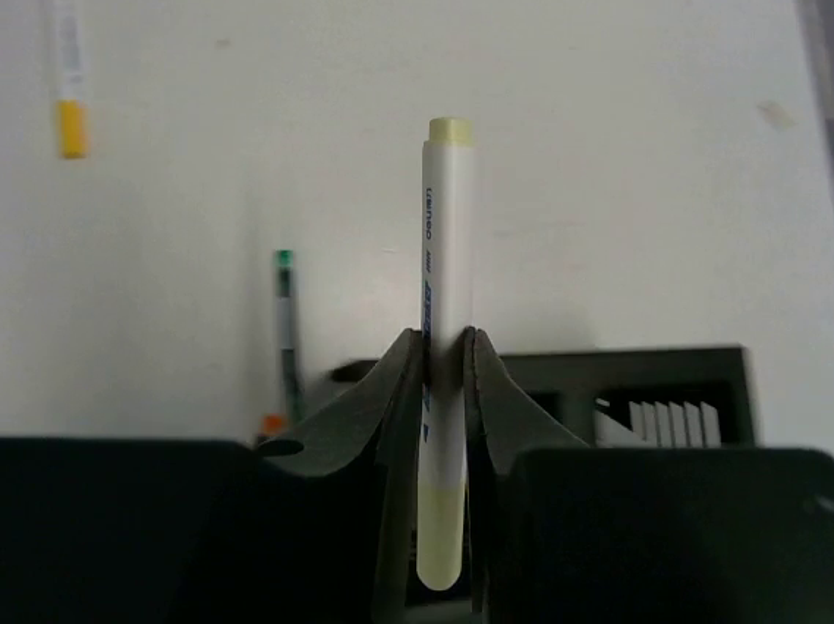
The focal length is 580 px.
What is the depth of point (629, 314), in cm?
41.1
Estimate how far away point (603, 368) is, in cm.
25.3
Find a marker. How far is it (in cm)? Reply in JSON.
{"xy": [447, 148], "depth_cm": 14.1}
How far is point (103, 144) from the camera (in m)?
0.326
